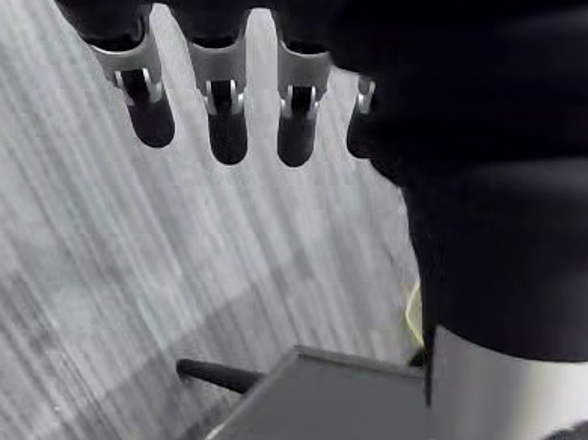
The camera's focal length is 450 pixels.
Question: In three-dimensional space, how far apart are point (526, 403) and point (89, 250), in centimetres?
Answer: My estimate is 66 cm.

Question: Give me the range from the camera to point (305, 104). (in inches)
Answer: Its depth is about 6 in.

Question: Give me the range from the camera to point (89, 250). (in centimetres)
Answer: I'd estimate 64 cm.

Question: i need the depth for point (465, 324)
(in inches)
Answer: Its depth is about 3 in.

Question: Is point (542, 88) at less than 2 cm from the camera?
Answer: No

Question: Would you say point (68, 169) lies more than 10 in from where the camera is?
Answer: Yes

